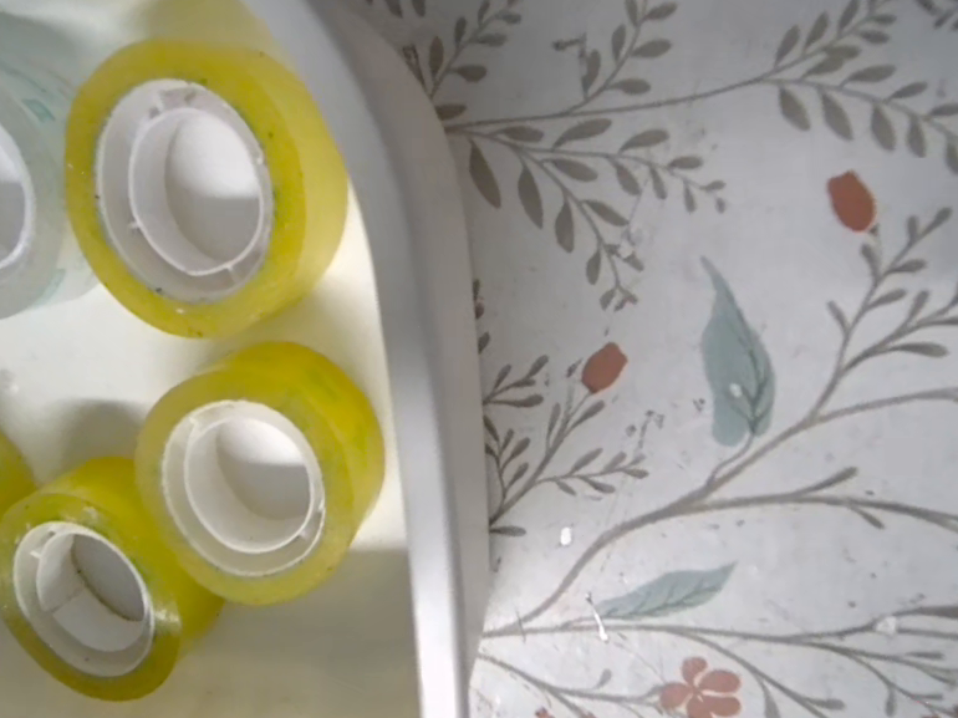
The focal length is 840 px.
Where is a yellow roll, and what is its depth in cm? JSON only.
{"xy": [105, 607], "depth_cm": 20.2}
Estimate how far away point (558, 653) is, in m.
0.181
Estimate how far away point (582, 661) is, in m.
0.180
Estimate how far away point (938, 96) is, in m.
0.133
